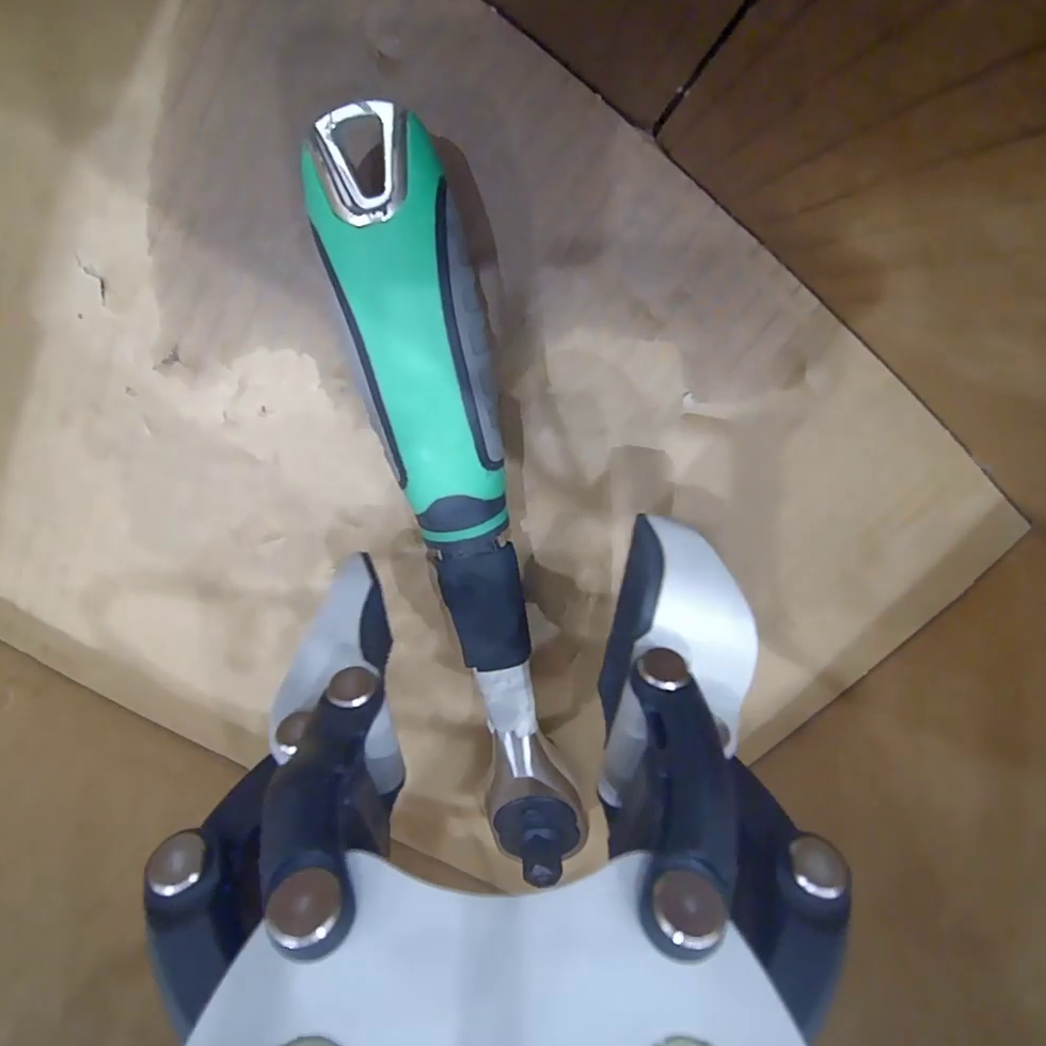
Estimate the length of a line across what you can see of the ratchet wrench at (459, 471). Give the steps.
Physical span ≈ 18.6 cm
Opposite edges: (349, 103), (574, 853)
Apparent span = √((574 − 349)² + (853 − 103)²) = 783 px
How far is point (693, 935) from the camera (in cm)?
5.5
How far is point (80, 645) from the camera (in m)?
0.17
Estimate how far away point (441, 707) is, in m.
0.17
